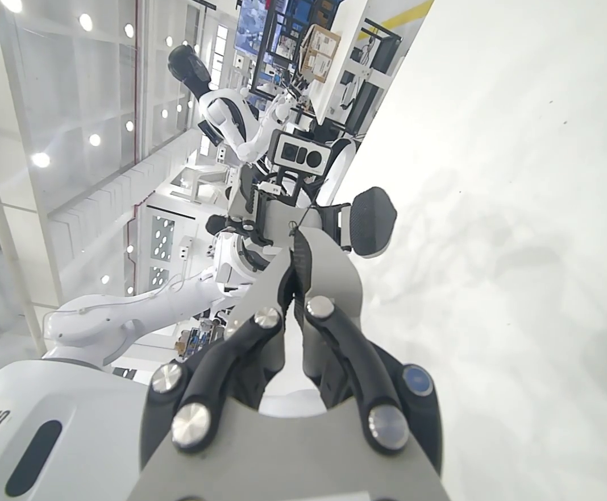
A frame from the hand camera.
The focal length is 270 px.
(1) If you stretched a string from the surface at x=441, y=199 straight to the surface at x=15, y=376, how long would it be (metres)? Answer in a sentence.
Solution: A string stretched from the surface at x=441, y=199 to the surface at x=15, y=376 would measure 0.606m.
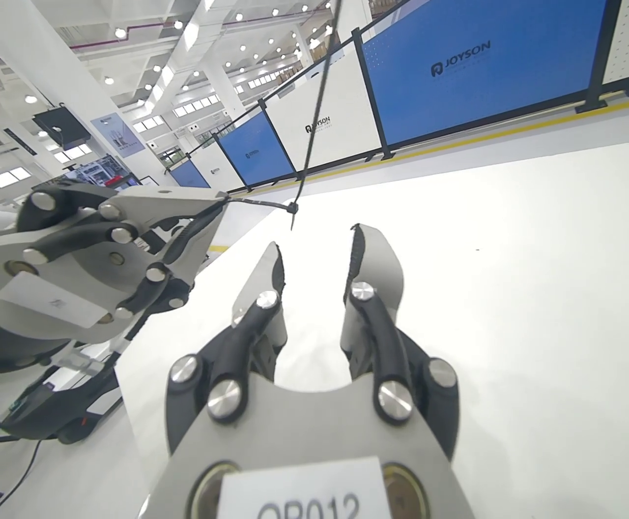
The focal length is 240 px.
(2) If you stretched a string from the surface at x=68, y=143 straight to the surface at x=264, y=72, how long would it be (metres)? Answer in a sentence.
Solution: A string stretched from the surface at x=68, y=143 to the surface at x=264, y=72 would measure 4.356m.
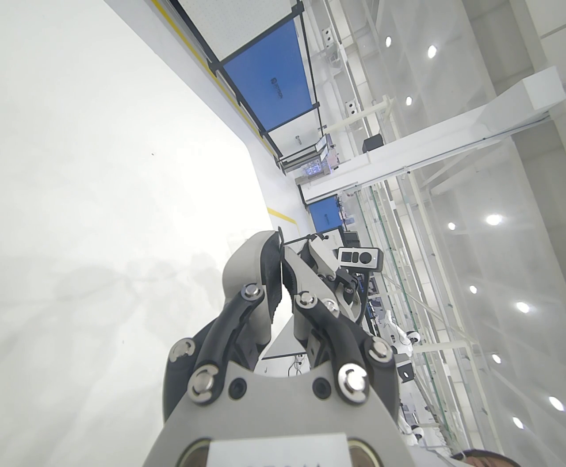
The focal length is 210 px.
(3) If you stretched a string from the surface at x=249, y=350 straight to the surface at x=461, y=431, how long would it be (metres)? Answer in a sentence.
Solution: A string stretched from the surface at x=249, y=350 to the surface at x=461, y=431 would measure 6.929m.
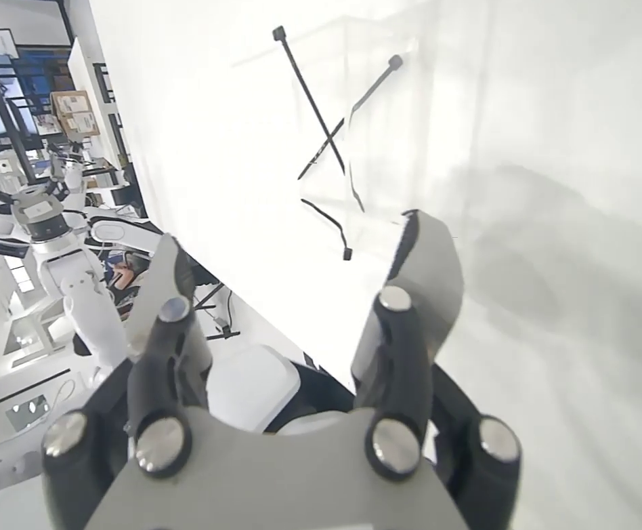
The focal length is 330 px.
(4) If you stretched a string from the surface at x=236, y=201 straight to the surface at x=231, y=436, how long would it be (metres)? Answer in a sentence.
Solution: A string stretched from the surface at x=236, y=201 to the surface at x=231, y=436 would measure 0.276m.
